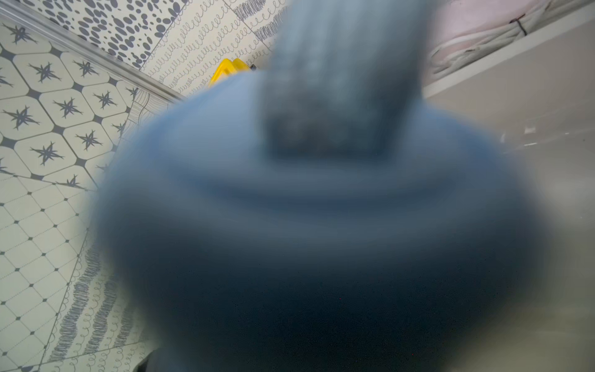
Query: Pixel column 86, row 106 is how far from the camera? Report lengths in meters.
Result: ~0.543 meters
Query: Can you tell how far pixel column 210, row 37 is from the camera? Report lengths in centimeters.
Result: ~49.6 centimeters
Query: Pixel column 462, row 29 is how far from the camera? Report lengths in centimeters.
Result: ~32.3 centimeters
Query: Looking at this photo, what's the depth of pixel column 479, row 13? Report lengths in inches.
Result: ~12.3 inches
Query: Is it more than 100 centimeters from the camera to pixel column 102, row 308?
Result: no
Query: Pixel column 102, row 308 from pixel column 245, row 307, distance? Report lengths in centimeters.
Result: ~69.3 centimeters
